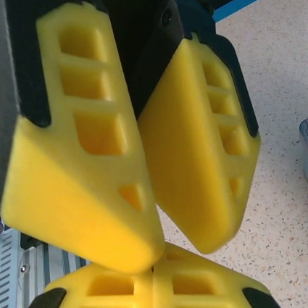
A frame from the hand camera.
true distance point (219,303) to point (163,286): 1.3 cm.
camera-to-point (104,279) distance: 7.2 cm.
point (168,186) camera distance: 9.6 cm.
